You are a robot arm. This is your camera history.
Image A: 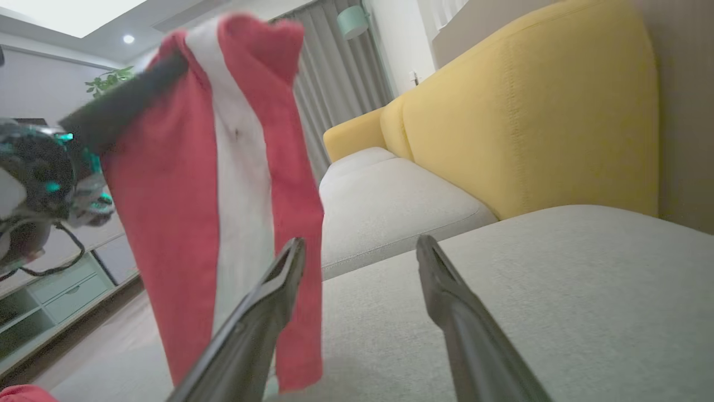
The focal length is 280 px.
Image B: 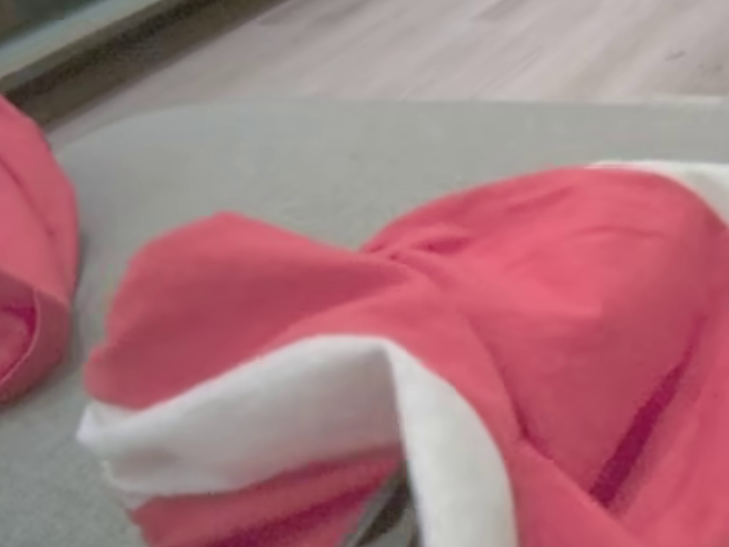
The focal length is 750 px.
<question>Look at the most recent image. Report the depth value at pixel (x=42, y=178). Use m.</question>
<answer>0.377 metres.</answer>
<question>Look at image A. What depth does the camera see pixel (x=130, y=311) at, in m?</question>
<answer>1.864 metres.</answer>
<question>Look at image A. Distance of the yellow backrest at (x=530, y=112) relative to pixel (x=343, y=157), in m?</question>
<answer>2.376 metres.</answer>
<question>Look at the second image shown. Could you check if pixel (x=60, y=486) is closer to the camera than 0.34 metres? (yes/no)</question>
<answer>Yes.</answer>
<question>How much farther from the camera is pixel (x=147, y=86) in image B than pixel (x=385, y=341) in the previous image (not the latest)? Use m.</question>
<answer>1.810 metres.</answer>
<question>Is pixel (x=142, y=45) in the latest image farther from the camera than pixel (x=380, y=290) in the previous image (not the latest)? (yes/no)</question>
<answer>Yes.</answer>
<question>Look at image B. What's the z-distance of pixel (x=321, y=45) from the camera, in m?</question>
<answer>1.959 metres.</answer>
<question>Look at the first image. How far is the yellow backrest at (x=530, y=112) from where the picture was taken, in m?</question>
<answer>0.496 metres.</answer>
